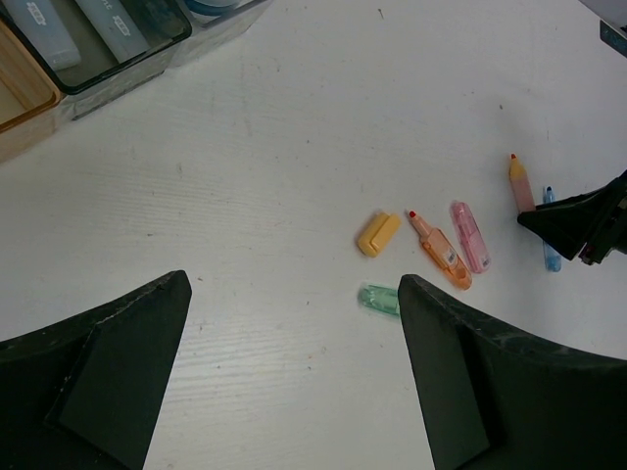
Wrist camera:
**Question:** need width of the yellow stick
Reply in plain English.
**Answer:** About 0.024 meters across.

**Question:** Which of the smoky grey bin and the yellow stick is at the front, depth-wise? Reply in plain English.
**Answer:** Should be the smoky grey bin.

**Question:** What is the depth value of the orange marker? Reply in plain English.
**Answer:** It's 0.395 meters away.

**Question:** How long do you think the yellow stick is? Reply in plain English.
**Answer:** I'd put the yellow stick at 0.045 meters.

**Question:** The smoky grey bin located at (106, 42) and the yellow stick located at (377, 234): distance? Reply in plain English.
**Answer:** approx 0.250 meters

